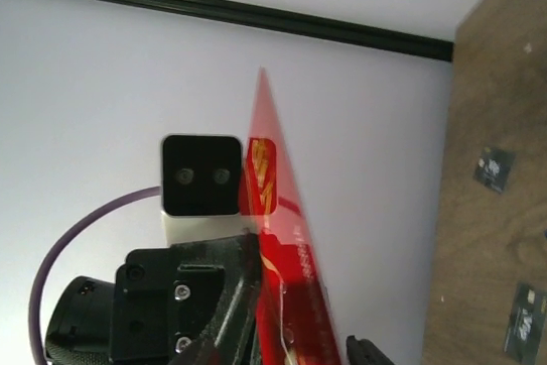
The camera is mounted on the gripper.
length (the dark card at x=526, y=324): 8.3 centimeters
